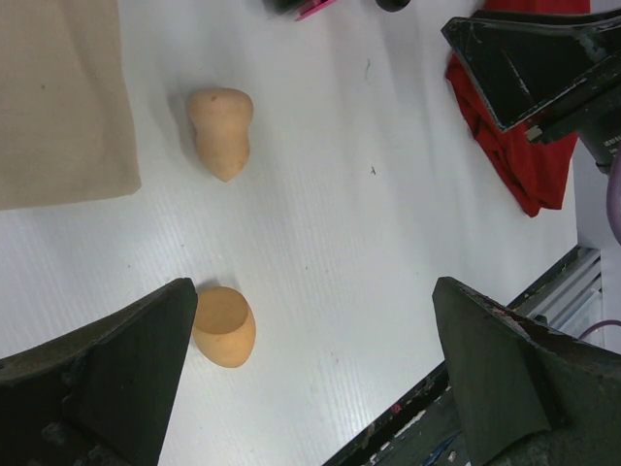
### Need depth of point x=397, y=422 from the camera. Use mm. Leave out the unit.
415

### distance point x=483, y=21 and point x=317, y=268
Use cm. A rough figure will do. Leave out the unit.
20

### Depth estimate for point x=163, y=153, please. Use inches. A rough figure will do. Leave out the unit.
10

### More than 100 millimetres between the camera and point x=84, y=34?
Yep

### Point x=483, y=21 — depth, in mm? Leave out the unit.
253

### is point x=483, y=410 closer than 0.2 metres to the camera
Yep

